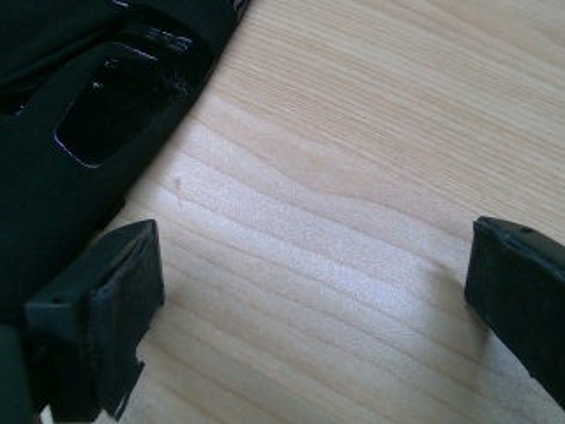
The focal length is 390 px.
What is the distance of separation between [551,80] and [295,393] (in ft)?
0.466

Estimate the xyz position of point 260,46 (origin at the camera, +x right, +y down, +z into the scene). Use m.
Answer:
(-0.009, -0.064, 0.149)

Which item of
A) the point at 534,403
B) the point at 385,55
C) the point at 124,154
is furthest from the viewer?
the point at 385,55

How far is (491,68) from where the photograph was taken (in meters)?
0.144

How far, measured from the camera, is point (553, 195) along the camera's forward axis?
0.390 feet

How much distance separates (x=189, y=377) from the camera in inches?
3.69

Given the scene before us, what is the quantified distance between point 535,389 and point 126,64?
0.151 metres

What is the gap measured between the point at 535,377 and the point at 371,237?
2.03 inches

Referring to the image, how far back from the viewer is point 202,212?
0.115 meters

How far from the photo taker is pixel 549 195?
11.9cm

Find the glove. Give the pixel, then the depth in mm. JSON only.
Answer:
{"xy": [20, 151], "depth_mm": 106}

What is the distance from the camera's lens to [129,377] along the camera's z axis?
0.234ft

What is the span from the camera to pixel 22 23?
12.8 cm

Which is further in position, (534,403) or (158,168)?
(158,168)

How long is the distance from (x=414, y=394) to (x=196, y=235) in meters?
0.070

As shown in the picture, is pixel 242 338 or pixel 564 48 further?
pixel 564 48

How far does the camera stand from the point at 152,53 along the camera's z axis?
0.431 feet

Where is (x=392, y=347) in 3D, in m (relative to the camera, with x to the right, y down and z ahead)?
(0.028, 0.034, 0.097)
